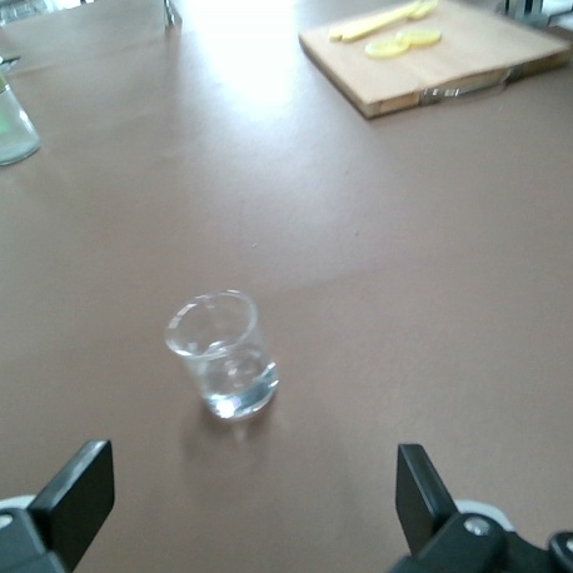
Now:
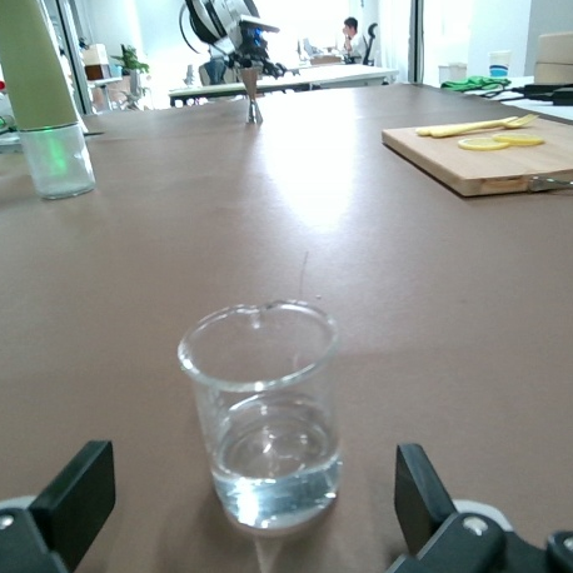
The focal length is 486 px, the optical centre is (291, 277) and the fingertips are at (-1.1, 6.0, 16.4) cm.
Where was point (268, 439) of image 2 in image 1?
[231, 367]
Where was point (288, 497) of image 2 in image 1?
[249, 396]
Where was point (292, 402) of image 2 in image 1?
[242, 344]
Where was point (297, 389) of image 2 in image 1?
[242, 344]
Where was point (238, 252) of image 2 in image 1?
[187, 207]
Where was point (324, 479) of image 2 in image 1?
[269, 379]
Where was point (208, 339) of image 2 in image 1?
[182, 320]
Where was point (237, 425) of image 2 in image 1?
[210, 364]
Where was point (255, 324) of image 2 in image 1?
[210, 305]
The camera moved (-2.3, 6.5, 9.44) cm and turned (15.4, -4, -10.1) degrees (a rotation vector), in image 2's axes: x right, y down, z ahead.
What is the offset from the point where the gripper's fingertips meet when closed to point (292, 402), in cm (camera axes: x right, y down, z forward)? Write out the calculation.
In image 1: (242, 344)
Lens distortion: small
Without the rotation = (242, 344) rotated by (-15.4, 4, 10.1) degrees = (250, 477)
Parallax in y = 477 - 402 = 75 px
Pixels from centre = 477 - 277 = 200 px
Depth = (focal length * move down - pixels from centre * move ahead) / parallax = (486 * 6.5 - 200 * 9.44) / 75 = (3159 - 1888) / 75 = 1271 / 75 = 16.9 cm
Right of the camera = (x - centre x) * depth / focal length = (292 - 291) * 16.9 / 486 = 0.0 cm
Down from the camera = (y - centre y) * depth / focal length = (402 - 277) * 16.9 / 486 = 4.3 cm
From the fingertips = (right, down, depth) - fingertips = (0.0, 4.3, 16.9) - (-1.1, 6.0, 16.4) = (1.1, -1.7, 0.5) cm
Would the fingertips close on that exact spot? maybe
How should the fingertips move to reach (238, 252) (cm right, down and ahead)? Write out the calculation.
In image 1: (187, 207)
Lens distortion: small
Without the rotation = (187, 207) rotated by (-15.4, 4, 10.1) degrees = (225, 324)
Parallax in y = 324 - 252 = 72 px
Pixels from centre = 324 - 277 = 47 px
Depth = (focal length * move down - pixels from centre * move ahead) / parallax = (486 * 6.5 - 47 * 9.44) / 72 = (3159 - 443.68) / 72 = 2715.32 / 72 = 37.7 cm
Right of the camera = (x - centre x) * depth / focal length = (238 - 291) * 37.7 / 486 = -4.1 cm
Down from the camera = (y - centre y) * depth / focal length = (252 - 277) * 37.7 / 486 = -1.9 cm
From the fingertips = (right, down, depth) - fingertips = (-4.1, -1.9, 37.7) - (-1.1, 6.0, 16.4) = (-3.0, -7.9, 21.3) cm
Would the fingertips close on that exact spot? no
